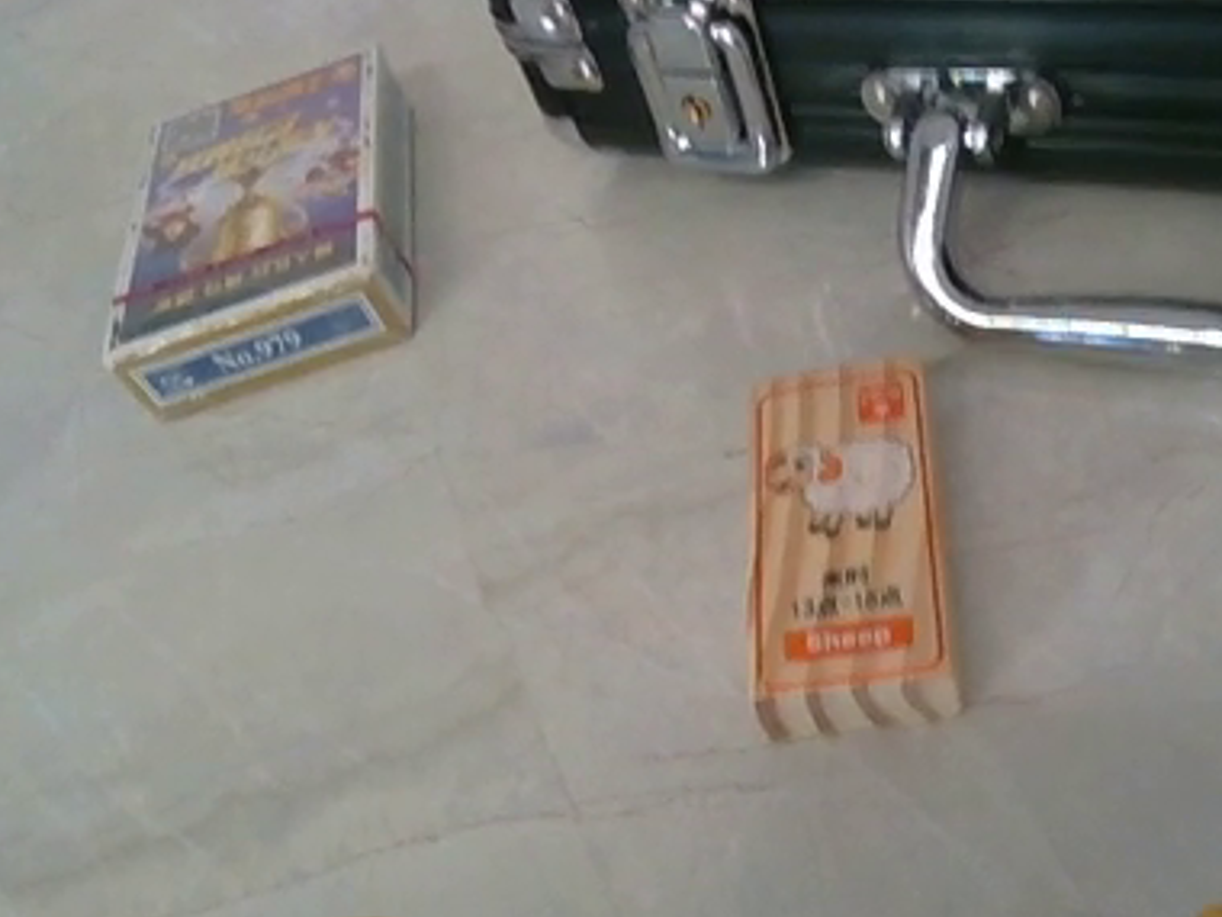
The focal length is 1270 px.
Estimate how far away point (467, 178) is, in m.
0.29
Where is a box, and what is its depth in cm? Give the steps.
Location: (265, 271)
Edges: (118, 286), (410, 186)
Size in pixels = √((410 - 118)² + (286 - 186)²) = 309 px
Physical size ≈ 6.5 cm
Distance from the camera = focal length × physical size / size in pixels = 1270 × 6.5 / 309 = 26.7 cm
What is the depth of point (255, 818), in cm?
20.1
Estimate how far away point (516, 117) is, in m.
0.30
